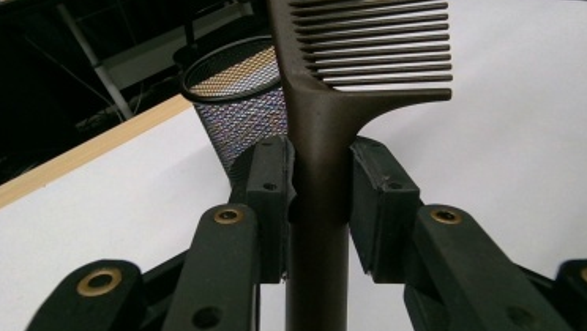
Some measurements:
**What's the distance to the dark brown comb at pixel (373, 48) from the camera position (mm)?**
95

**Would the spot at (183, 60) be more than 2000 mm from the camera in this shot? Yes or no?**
no

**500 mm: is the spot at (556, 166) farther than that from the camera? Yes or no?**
no

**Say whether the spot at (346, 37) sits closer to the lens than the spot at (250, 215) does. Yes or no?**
no

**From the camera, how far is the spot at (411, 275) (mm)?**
75

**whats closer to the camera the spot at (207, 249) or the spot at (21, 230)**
spot at (207, 249)

